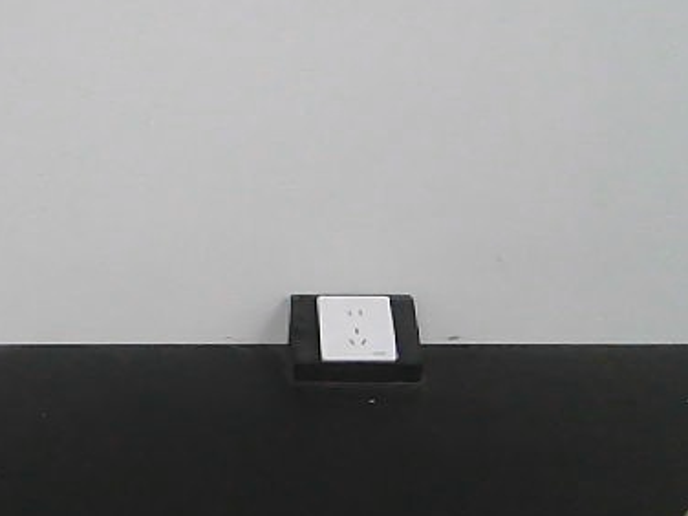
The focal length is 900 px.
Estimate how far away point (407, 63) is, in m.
0.968
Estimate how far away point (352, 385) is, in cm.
101.1
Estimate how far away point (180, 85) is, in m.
0.976
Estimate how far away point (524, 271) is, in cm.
107.5
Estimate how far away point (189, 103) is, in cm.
98.2
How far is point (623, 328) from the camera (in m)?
1.110
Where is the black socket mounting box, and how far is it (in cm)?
(332, 337), 102.6 cm
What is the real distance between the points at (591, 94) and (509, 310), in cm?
26.4
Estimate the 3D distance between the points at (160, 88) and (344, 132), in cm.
20.9
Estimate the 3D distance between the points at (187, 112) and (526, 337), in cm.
49.4
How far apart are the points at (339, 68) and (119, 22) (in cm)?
23.8
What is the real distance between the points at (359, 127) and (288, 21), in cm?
13.9
